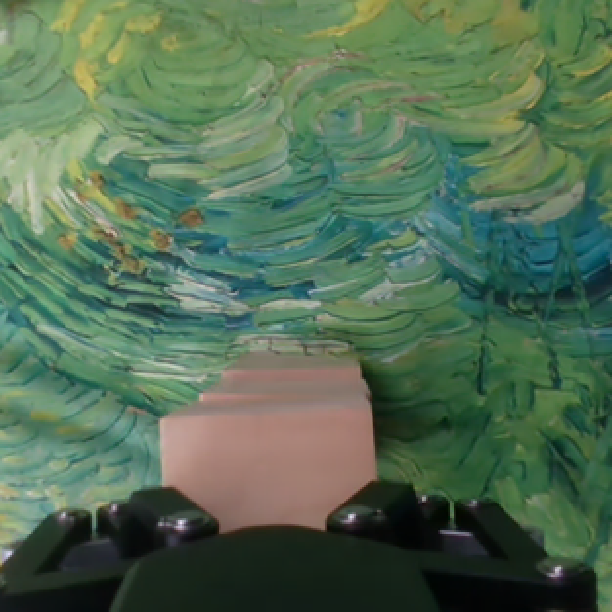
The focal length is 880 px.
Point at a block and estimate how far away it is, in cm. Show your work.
Position in the image: (270, 458)
Edges: (163, 469), (374, 460)
Size in the image = √((374 - 163)² + (469 - 460)²) = 211 px
Physical size ≈ 5.4 cm
Distance from the camera = focal length × physical size / size in the image = 880 × 5.4 / 211 = 22.5 cm
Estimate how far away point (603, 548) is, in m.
0.457
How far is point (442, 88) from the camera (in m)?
0.477
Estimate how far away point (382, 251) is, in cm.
47.3
